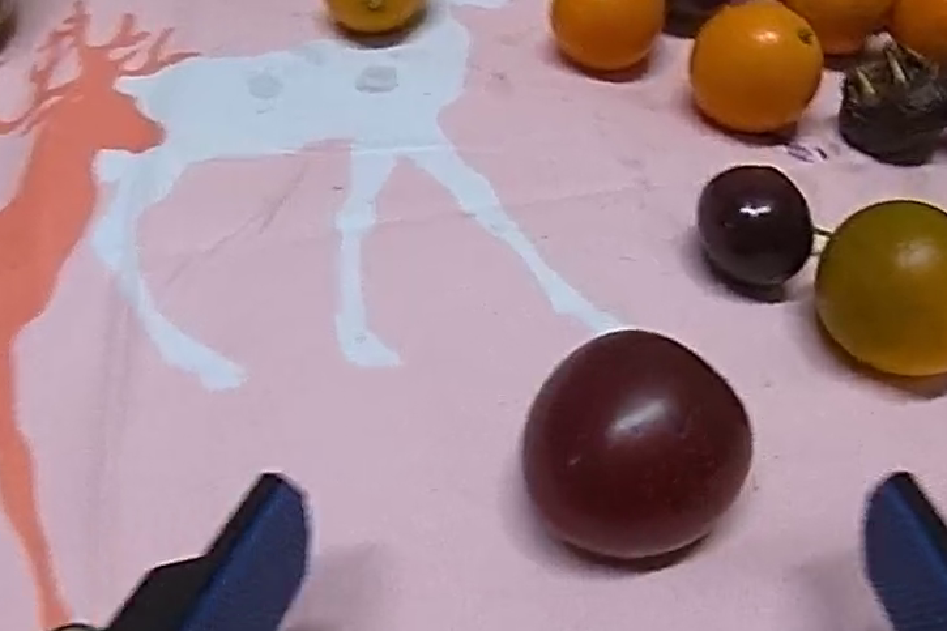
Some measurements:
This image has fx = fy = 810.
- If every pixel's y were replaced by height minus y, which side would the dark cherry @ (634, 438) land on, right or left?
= right
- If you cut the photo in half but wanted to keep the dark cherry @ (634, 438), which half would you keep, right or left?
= right
